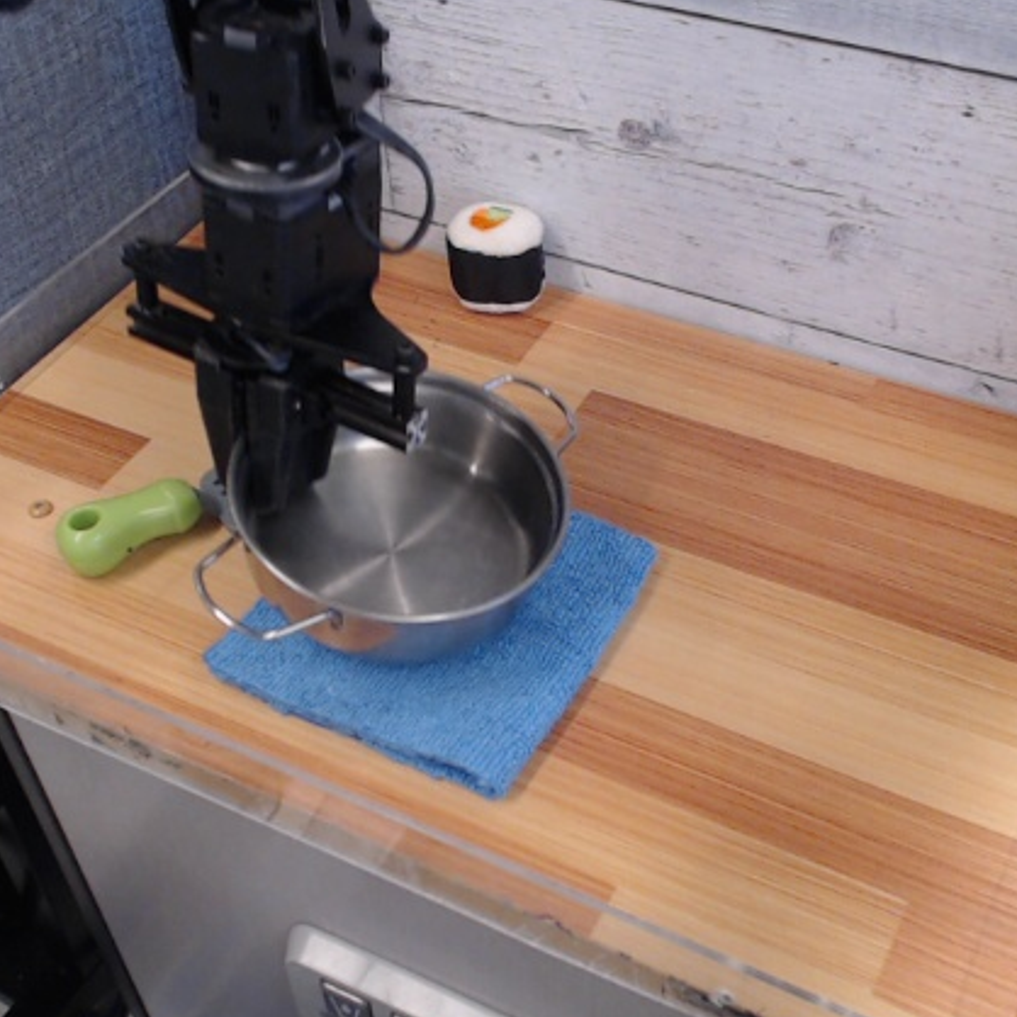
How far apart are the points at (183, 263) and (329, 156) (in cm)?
6.6
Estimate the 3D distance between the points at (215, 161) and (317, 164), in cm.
2.6
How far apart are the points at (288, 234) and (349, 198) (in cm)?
2.7
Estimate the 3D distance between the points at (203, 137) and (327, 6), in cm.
5.2
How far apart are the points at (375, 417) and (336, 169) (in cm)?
6.8
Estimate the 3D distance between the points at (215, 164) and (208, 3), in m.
0.04
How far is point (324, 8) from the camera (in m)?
0.36
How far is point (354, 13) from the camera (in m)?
0.38
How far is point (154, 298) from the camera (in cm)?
44.4
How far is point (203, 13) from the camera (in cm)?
38.4
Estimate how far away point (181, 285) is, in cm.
42.4
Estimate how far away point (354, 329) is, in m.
0.41
